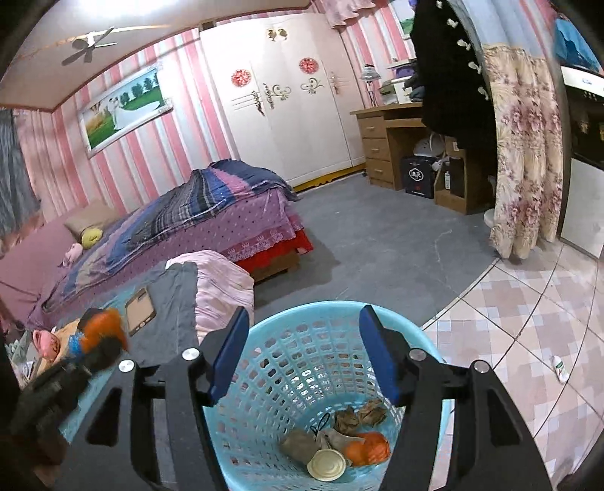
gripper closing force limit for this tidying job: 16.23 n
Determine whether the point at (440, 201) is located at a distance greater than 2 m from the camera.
no
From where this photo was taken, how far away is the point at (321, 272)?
Estimated at 1.18 m.
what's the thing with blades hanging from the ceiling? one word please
fan
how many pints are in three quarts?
six pints
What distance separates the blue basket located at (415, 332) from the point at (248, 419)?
Roughly 0.23 m.
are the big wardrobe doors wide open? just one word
no
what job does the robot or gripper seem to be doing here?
it seems to be picking up small items and collecting them in a container.
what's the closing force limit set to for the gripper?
the gripper's closing force limit is 16.23 n.
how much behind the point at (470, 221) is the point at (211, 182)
About 0.24 m.
